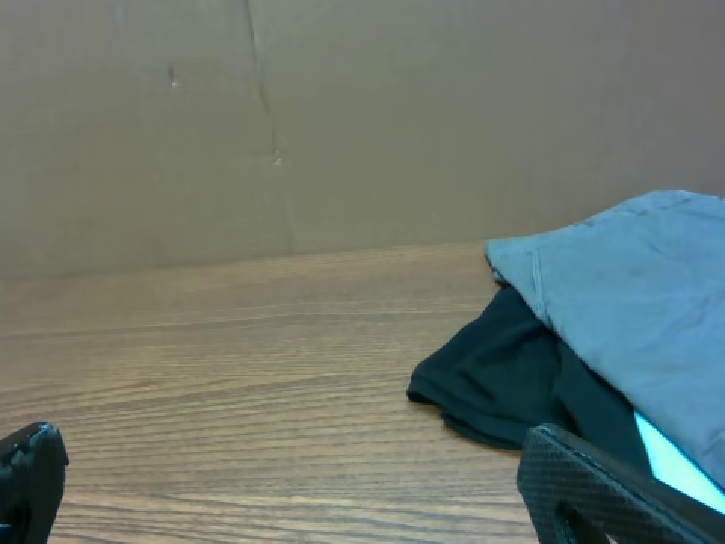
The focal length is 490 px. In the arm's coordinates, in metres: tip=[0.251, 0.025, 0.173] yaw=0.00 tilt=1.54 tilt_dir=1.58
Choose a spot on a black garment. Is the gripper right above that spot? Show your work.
Black garment: at (505, 378)
Spot straight below the gripper: below the picture
Offset right in the picture ≈ 0.127 m
Offset up in the picture ≈ 0.210 m
Picture right, in the arm's axes = (cos(yaw), sin(yaw)) = (cos(0.00), sin(0.00)) = (1.000, 0.000)
Picture up, in the arm's axes = (-sin(yaw), cos(yaw)) = (0.000, 1.000)
Move = offset right × picture right + offset up × picture up = 0.127 × (1.000, 0.000) + 0.210 × (0.000, 1.000) = (0.127, 0.210) m
Goal = tip + move = (0.251, 0.025) + (0.127, 0.210) = (0.378, 0.235) m
Length of the move = √(0.127² + 0.210²) = 0.245 m
Lined up (within 0.02 m)? 0.245 ≥ 0.02, so no
